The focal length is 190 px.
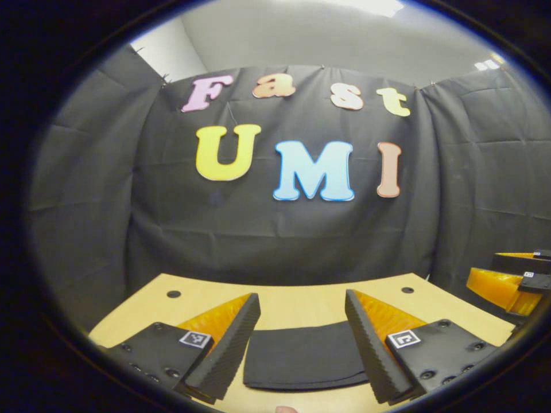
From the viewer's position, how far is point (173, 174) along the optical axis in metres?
0.976

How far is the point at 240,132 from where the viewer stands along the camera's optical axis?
904 mm

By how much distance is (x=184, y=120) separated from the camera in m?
0.966

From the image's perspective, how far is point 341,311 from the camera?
0.485 meters

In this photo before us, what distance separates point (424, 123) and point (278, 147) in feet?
2.936

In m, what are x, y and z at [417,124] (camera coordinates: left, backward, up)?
(-0.828, -0.755, 0.581)

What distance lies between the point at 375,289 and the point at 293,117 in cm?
102.1

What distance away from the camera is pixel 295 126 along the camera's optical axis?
862mm

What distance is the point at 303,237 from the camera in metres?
0.851

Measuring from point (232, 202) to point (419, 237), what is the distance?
997mm

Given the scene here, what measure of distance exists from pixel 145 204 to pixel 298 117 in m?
1.131

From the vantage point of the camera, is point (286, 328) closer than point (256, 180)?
Yes

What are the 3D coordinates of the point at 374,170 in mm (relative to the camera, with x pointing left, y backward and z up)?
(-495, -817, 212)

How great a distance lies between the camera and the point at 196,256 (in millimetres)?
954

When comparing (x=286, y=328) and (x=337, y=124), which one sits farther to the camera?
(x=337, y=124)

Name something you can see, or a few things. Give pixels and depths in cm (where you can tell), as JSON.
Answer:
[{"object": "dark jeans", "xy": [303, 355]}, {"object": "wooden table", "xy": [292, 299], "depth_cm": 61.0}]

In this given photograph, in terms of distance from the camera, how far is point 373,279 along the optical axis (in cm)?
77.6
